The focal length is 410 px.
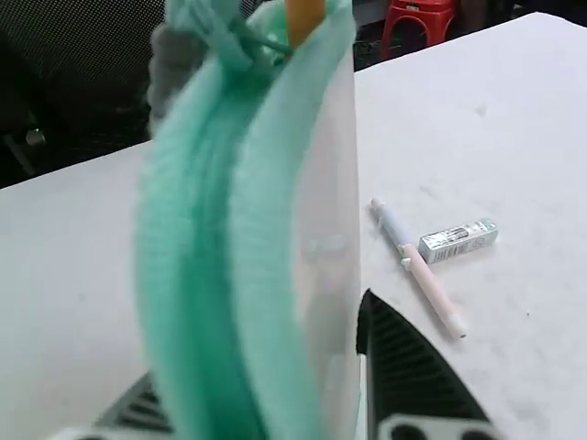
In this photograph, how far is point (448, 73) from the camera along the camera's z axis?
53.0 centimetres

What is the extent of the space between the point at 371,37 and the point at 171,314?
93.90 inches

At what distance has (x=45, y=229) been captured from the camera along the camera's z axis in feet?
1.24

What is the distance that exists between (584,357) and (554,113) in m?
0.29

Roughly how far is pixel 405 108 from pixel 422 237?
0.22 meters

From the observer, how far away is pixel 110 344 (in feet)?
0.95

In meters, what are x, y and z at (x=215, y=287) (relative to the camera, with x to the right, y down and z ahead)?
(-0.021, 0.018, 0.112)

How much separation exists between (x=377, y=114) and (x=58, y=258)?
35.5 centimetres

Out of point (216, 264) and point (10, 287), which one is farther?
point (10, 287)

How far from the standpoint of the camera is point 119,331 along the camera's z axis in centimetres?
29.6

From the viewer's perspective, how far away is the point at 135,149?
45.3cm

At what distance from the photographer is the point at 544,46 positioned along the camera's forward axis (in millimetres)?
564

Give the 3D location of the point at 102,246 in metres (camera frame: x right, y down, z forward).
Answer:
(-0.165, 0.021, 0.357)

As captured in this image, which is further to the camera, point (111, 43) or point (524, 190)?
point (111, 43)

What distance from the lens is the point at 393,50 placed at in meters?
2.02

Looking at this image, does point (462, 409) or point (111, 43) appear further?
point (111, 43)

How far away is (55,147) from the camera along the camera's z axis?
733mm
